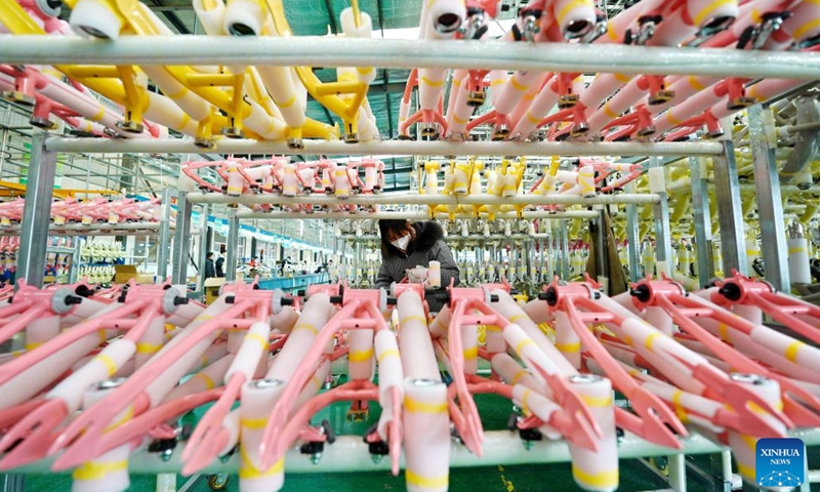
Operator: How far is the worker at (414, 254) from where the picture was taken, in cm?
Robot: 252.1 cm
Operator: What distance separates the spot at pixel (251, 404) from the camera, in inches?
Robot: 30.8 in
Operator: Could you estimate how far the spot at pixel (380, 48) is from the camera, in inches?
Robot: 34.3 in
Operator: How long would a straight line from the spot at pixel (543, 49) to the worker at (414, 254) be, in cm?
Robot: 172.9 cm
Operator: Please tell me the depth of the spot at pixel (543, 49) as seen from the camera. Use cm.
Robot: 87.5 cm
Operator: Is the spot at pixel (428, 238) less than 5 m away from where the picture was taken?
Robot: yep
